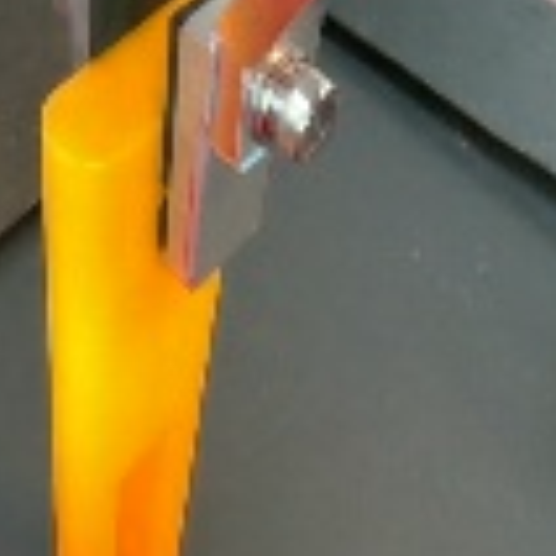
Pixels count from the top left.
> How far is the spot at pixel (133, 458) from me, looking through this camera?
That's 18.2 cm.
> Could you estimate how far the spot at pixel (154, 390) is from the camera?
About 17.4 cm from the camera.
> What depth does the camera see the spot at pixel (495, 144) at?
I'd estimate 36.4 cm.
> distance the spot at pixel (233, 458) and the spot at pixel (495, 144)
It's about 16.1 cm.
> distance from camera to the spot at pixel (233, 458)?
The depth is 27.3 cm.
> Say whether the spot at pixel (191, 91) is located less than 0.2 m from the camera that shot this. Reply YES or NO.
YES
